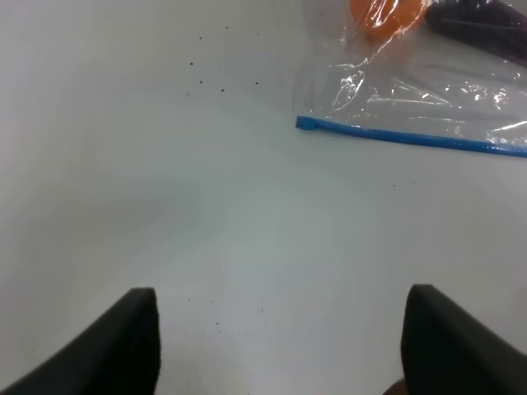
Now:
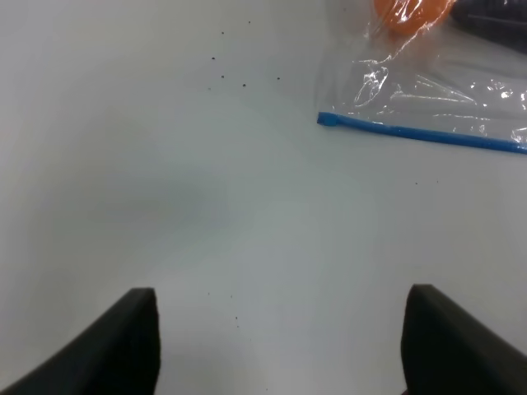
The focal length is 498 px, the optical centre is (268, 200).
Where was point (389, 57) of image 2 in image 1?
[366, 61]
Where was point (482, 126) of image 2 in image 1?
[457, 127]
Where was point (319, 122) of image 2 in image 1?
[297, 126]
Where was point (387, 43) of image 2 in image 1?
[363, 47]
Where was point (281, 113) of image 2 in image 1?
[260, 117]
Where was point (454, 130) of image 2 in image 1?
[430, 132]
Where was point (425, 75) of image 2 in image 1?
[401, 78]
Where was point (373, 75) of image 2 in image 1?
[350, 79]
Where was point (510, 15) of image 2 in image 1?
[483, 18]
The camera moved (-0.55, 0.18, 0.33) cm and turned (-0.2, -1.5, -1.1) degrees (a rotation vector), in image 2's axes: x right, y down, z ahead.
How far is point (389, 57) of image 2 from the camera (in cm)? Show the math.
Match in image 1: (366, 61)
Lens distortion: small
Corrected for the turn = (366, 61) rotated by (0.2, 1.5, 1.1) degrees = (382, 60)
Parallax in x = 382 - 389 = -7 px, too small to triangulate
Depth by eye ≈ 48.9 cm
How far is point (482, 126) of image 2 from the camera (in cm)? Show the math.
Match in image 1: (457, 127)
Lens distortion: small
Corrected for the turn = (457, 127) rotated by (0.2, 1.5, 1.1) degrees = (474, 128)
Parallax in x = 474 - 482 = -8 px, too small to triangulate
Depth by eye ≈ 46.1 cm
